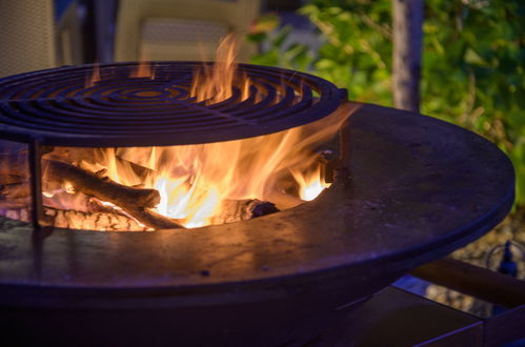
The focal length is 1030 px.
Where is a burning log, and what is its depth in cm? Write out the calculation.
Location: (113, 194)
Opposite edges: (43, 161), (182, 226)
Span in pixels = √((182 − 43)² + (226 − 161)²) = 153 px
True span ≈ 21.0 cm
Distance = focal length × true span / span in pixels = 1030 × 21.0 / 153 = 141.4 cm
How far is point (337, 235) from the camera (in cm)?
124.0
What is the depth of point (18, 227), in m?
1.27
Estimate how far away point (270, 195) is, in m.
1.49
